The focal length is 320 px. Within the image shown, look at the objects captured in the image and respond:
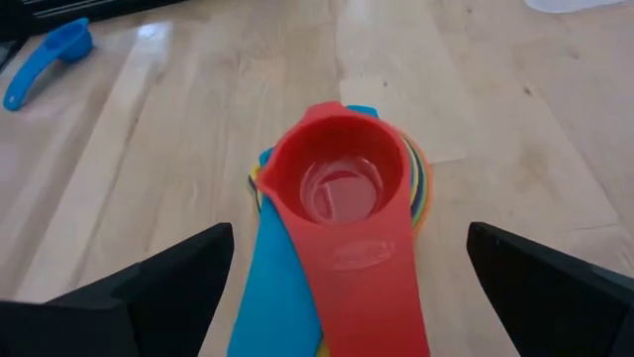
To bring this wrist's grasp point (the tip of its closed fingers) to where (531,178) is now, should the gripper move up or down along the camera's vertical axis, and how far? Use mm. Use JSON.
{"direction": "up", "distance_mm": 20}

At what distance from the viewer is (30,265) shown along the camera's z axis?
22.2 cm

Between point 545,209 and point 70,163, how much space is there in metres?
0.352

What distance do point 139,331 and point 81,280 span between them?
0.632 feet

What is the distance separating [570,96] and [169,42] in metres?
0.373

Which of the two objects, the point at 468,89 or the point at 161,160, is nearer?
the point at 468,89

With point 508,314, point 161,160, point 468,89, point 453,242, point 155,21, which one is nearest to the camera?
point 508,314

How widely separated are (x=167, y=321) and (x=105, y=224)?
0.653ft

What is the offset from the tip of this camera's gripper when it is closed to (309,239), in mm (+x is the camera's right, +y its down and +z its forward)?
(-14, 3, 7)

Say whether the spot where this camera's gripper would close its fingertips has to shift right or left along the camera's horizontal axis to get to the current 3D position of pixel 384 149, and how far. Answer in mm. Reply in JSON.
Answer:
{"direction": "right", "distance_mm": 20}

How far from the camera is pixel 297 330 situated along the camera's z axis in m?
0.103

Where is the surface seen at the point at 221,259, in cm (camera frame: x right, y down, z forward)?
(-2.9, 2.4, 9.7)

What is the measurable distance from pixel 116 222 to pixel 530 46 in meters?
0.334

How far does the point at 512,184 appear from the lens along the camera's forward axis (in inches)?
7.35

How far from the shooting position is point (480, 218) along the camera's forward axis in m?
0.179

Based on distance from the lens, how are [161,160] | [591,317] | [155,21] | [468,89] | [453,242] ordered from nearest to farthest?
[591,317], [453,242], [468,89], [161,160], [155,21]

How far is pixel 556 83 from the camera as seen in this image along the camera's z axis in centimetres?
22.0

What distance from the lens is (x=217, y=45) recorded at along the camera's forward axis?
33.2cm

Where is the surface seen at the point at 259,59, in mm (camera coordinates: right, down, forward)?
(-56, -115, 305)

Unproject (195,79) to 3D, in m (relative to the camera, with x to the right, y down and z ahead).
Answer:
(-0.116, -0.096, 0.305)

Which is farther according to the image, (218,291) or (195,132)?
(195,132)

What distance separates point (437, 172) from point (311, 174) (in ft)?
0.298

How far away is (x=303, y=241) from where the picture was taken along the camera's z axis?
0.116 metres

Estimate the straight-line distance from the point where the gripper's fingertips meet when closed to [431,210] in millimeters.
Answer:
96

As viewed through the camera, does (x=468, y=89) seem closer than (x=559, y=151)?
No

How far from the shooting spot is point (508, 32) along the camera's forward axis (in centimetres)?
25.7

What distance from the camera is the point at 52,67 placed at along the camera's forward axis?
1.227ft
